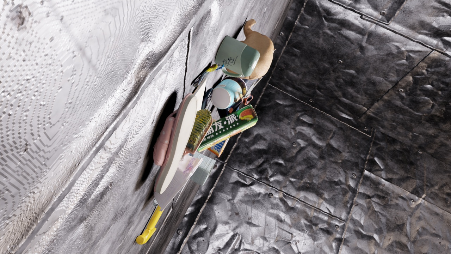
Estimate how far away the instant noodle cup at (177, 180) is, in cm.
98.3
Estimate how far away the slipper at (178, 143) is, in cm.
74.4
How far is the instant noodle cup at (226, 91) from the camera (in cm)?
113.5
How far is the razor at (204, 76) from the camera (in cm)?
83.2
